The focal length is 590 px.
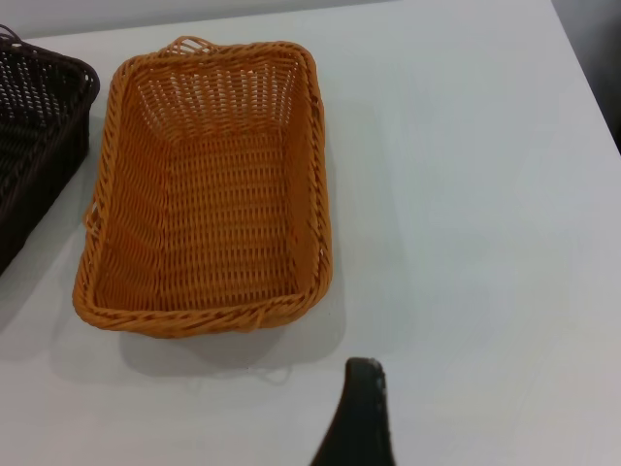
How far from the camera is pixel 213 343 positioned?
20.01 inches

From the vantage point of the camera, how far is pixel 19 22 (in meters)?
0.769

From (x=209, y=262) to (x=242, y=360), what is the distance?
0.332 ft

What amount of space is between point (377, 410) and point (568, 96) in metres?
0.607

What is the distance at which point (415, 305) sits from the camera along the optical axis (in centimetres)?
51.0

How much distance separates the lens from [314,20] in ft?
2.378

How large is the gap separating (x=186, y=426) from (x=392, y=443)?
0.162 meters

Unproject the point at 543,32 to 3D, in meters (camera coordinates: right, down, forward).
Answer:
(0.271, -0.234, 0.677)

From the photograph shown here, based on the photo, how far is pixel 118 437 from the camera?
18.62 inches

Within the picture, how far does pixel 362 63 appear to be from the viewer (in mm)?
677

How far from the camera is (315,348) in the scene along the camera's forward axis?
1.633ft

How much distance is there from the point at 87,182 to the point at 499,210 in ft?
1.358

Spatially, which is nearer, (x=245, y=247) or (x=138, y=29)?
(x=245, y=247)

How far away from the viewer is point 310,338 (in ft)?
1.650

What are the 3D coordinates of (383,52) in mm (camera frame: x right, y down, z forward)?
(90, -214, 683)

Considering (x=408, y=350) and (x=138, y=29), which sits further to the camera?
(x=138, y=29)

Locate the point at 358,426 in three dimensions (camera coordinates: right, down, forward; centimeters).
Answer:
(0.9, 3.1, 9.8)

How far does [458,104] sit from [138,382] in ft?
1.385

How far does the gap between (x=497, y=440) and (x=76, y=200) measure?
0.452 metres

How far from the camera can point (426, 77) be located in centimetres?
65.6
